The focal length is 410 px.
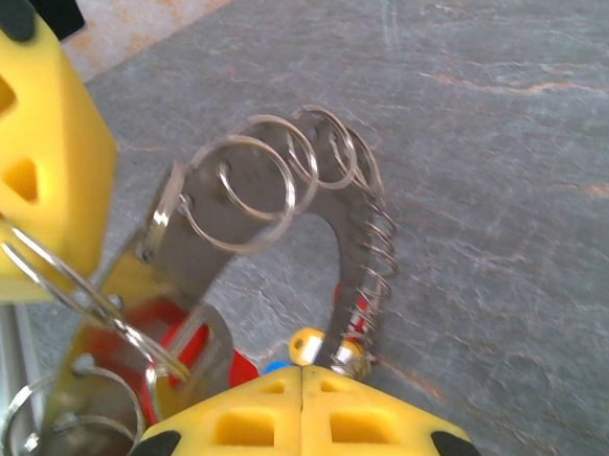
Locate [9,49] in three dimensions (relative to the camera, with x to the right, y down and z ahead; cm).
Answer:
(-4.6, -2.8, 6.4)

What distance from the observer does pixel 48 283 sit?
0.197ft

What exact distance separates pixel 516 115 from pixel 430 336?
0.636 feet

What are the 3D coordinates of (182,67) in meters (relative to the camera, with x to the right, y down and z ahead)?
(-0.150, -0.197, 0.502)

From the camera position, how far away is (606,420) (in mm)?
183

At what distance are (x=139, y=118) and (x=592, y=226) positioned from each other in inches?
16.89

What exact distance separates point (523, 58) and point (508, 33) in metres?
0.04

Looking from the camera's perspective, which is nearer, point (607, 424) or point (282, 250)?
point (607, 424)

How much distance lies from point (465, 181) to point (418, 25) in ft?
0.75

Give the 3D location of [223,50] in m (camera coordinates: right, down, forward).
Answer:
(-0.100, -0.218, 0.502)

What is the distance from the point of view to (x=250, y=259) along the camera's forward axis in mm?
290

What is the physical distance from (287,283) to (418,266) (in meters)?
0.09

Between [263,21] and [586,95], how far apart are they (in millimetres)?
382

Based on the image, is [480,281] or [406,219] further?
[406,219]

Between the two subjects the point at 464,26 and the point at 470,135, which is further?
the point at 464,26

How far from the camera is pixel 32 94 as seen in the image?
0.06m

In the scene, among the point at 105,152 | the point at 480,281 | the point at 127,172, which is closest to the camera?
the point at 105,152

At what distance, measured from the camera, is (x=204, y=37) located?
21.26 inches

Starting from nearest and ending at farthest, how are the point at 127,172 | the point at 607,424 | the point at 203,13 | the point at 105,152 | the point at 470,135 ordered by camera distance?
1. the point at 105,152
2. the point at 607,424
3. the point at 470,135
4. the point at 127,172
5. the point at 203,13

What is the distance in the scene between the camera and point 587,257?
23.1cm

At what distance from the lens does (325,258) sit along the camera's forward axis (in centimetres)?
27.5

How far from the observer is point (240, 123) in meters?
0.40

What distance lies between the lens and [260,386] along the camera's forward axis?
0.259ft
